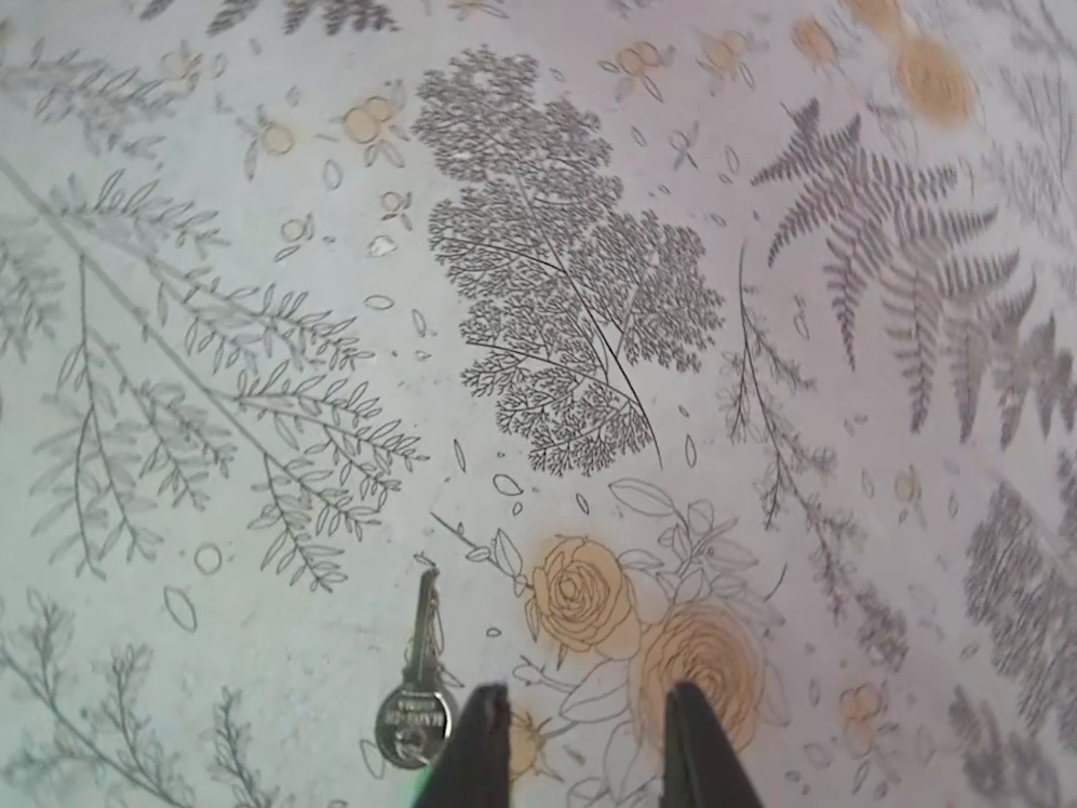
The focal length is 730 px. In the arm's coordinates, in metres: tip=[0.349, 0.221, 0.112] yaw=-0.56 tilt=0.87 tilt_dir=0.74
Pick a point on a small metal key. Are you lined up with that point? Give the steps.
Small metal key: pixel (420, 697)
Going straight down, the gripper lands at: (455, 674)
Gap right in the image ~ -0.009 m
Gap up in the image ~ -0.004 m
Image right, in the arm's axes = (cos(yaw), sin(yaw)) = (cos(-0.56), sin(-0.56)) = (0.847, -0.531)
Image up, in the arm's axes = (-sin(yaw), cos(yaw)) = (0.531, 0.847)
Move = gap right * image right + gap up * image up = -0.009 * (0.847, -0.531) + (-0.004) * (0.531, 0.847) = (-0.010, 0.001) m
Goal = tip + move = (0.349, 0.221) + (-0.010, 0.001) = (0.339, 0.222) m
Distance to move = sqrt((-0.010)**2 + 0.001**2) = 0.010 m
Lined up (within 0.02 m)? 0.010 < 0.02, so yes
